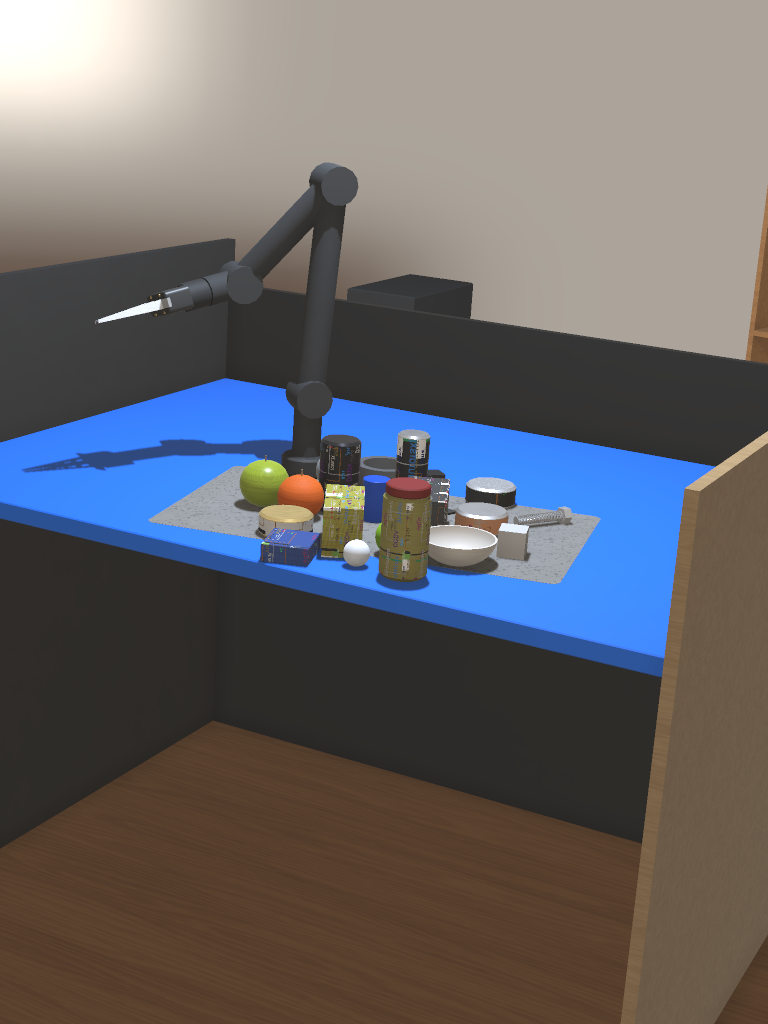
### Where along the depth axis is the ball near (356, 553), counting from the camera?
About 2.43 meters.

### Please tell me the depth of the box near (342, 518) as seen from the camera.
About 2.47 meters.

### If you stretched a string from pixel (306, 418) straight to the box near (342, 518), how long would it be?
About 0.45 meters.

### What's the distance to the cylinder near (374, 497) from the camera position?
About 2.66 meters.

